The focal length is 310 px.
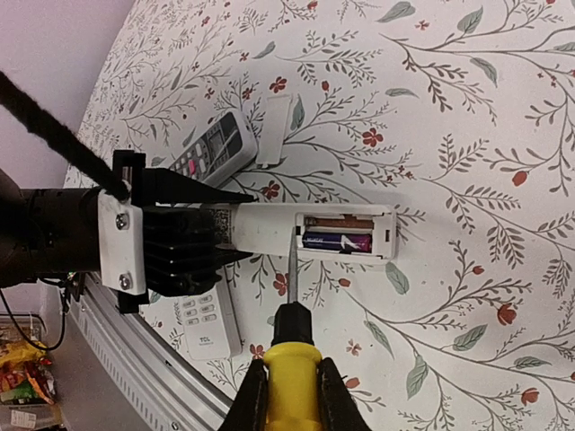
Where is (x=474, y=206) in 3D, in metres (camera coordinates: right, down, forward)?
(0.110, -0.004, 0.159)

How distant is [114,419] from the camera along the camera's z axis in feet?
1.119

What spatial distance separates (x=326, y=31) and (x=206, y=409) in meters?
0.365

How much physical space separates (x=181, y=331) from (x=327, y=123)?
9.28 inches

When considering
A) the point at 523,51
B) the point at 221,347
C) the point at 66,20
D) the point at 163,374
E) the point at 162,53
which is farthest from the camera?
the point at 66,20

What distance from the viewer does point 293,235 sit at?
19.7 centimetres

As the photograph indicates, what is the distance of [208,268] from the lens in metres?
0.114

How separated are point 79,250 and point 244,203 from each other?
0.117 metres

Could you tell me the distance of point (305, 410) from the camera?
2.53 inches

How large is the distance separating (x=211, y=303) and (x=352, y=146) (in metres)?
0.163

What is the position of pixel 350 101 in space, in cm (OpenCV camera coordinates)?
(4.6, -8.3, 21.4)

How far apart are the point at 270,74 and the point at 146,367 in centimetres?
34.6

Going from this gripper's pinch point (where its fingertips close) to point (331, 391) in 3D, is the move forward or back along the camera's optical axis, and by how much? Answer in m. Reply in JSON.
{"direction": "back", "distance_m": 0.024}

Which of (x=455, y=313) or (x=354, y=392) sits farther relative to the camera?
(x=354, y=392)

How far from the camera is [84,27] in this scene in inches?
20.83

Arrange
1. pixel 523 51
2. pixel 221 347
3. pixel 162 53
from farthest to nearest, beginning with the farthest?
1. pixel 162 53
2. pixel 221 347
3. pixel 523 51

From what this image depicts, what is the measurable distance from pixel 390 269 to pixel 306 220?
0.203 feet

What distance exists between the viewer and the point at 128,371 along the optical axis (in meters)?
0.325

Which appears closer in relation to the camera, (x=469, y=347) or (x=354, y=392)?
(x=469, y=347)

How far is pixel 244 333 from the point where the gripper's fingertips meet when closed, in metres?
0.153

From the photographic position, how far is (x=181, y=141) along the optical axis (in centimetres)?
31.9

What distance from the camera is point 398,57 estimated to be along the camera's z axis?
197mm

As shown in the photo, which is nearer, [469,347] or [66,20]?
[469,347]

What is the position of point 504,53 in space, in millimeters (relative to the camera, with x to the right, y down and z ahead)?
(147, -109, 153)

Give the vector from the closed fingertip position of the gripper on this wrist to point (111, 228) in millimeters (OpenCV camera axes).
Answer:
(-78, -46, 24)

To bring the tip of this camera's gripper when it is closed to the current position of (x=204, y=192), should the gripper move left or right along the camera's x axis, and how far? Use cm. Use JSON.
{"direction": "left", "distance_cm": 5.7}

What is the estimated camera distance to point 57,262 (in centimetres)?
14.7
